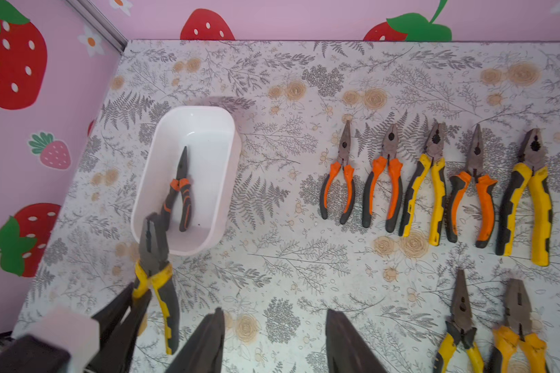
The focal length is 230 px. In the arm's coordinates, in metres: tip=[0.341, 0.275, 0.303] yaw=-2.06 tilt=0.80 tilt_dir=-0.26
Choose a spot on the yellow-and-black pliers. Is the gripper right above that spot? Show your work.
Yellow-and-black pliers: at (531, 169)
Going straight down, the gripper lands at: (314, 290)
Error right in the picture ≈ 0.302 m
Error up in the picture ≈ 0.153 m
Picture right, in the arm's axes = (cos(yaw), sin(yaw)) = (cos(-2.06), sin(-2.06)) = (-0.470, -0.883)
Picture up, in the arm's axes = (-sin(yaw), cos(yaw)) = (0.883, -0.470)
Move = error right × picture right + error up × picture up = 0.302 × (-0.470, -0.883) + 0.153 × (0.883, -0.470) = (-0.007, -0.339) m
Target = tip + move = (0.341, 0.275) + (-0.007, -0.339) = (0.334, -0.064) m
Distance to move = √((-0.007)² + (-0.339)²) = 0.339 m
Lined up (within 0.02 m)? 0.339 ≥ 0.02, so no
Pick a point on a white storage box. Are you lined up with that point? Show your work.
White storage box: at (200, 127)
Going straight down, the gripper lands at: (314, 290)
Error right in the picture ≈ -0.217 m
Error up in the picture ≈ 0.291 m
Picture right, in the arm's axes = (cos(yaw), sin(yaw)) = (cos(-2.06), sin(-2.06)) = (-0.470, -0.883)
Picture up, in the arm's axes = (-sin(yaw), cos(yaw)) = (0.883, -0.470)
Move = error right × picture right + error up × picture up = -0.217 × (-0.470, -0.883) + 0.291 × (0.883, -0.470) = (0.359, 0.055) m
Target = tip + move = (0.341, 0.275) + (0.359, 0.055) = (0.700, 0.330) m
Distance to move = √(0.359² + 0.055²) = 0.363 m
Lined up (within 0.02 m)? 0.363 ≥ 0.02, so no
